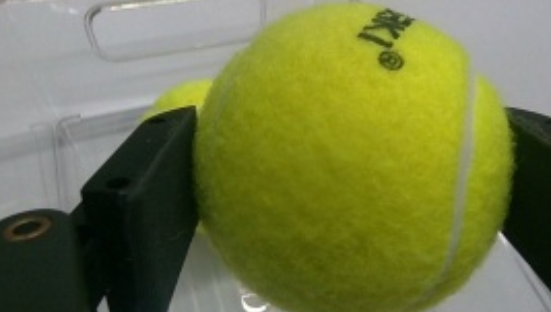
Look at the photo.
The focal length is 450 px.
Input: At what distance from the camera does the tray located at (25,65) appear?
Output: ~0.234 meters.
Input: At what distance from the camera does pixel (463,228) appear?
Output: ~0.065 meters.
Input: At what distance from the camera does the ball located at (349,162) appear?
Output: ~0.061 meters.
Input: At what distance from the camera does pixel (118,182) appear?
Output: ~0.079 meters.
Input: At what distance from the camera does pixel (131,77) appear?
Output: ~0.271 meters.
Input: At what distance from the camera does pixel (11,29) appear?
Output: ~0.213 meters.
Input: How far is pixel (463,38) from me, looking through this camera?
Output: ~0.320 meters.
